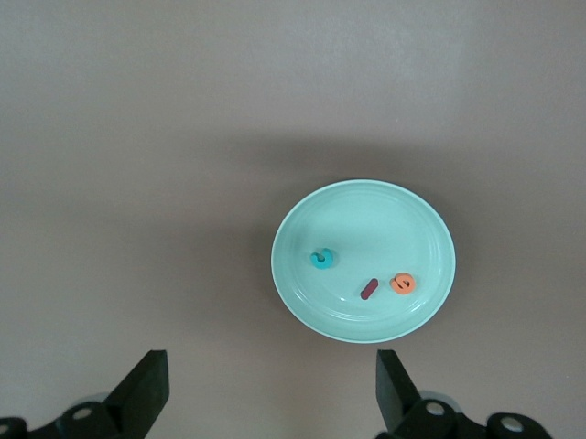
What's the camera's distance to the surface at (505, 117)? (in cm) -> 33.9
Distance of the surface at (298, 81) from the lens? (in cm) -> 35.4
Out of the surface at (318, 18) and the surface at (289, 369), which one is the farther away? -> surface at (289, 369)
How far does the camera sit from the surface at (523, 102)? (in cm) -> 33.3
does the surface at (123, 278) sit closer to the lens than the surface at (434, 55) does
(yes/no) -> No
